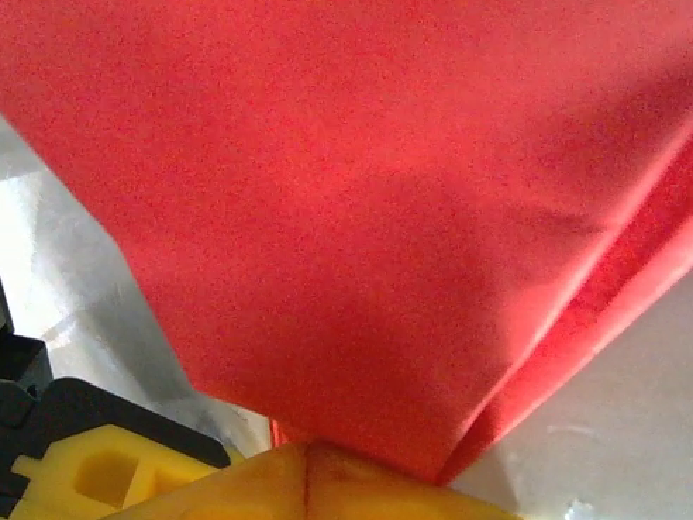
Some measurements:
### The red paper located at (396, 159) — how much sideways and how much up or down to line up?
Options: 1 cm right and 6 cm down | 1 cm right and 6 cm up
1 cm right and 6 cm up

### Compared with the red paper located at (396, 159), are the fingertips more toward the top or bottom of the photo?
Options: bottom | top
bottom

